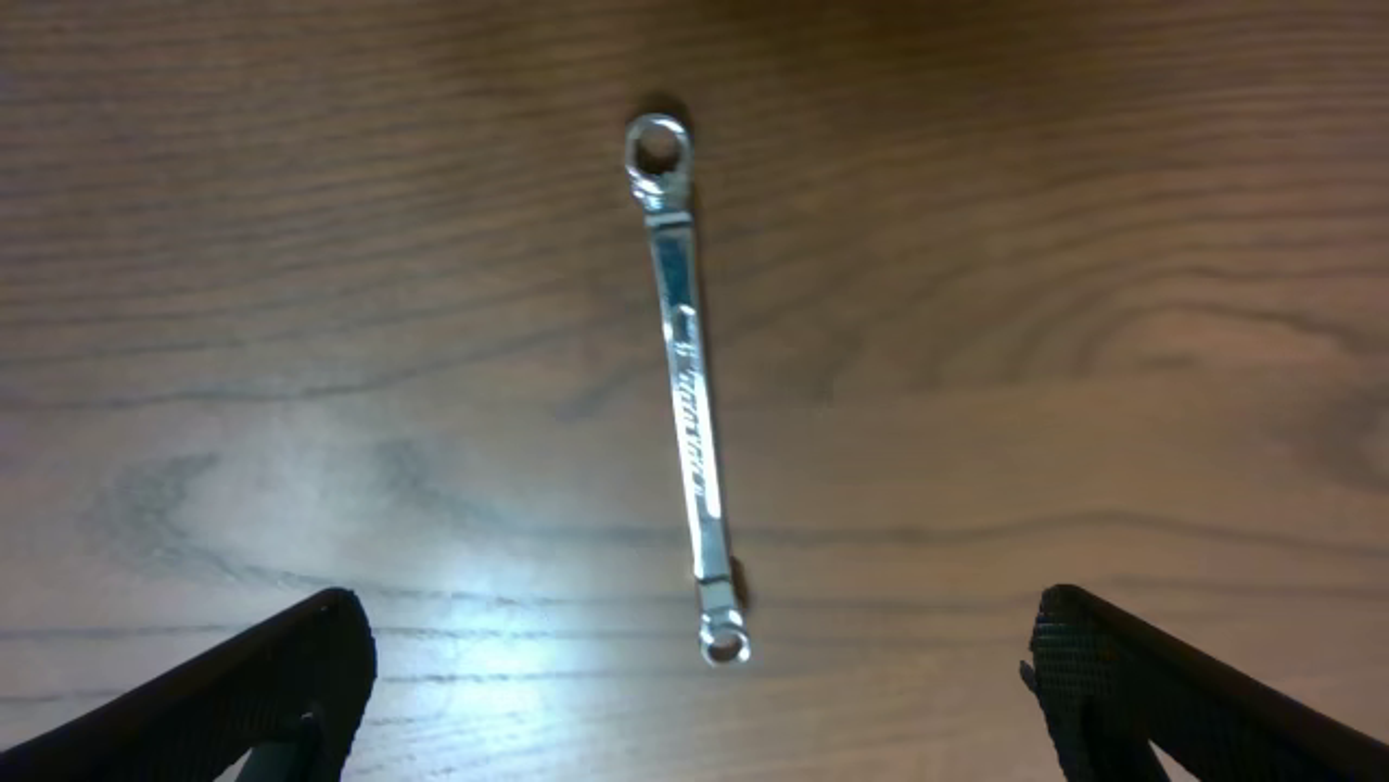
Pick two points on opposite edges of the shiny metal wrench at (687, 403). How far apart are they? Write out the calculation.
Physical size ≈ 16.4 cm
Edge pixels: (654, 117), (718, 662)
Apparent size = √((718 − 654)² + (662 − 117)²) = 549 px
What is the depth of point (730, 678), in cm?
23.8
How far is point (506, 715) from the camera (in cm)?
23.1
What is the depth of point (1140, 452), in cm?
23.7
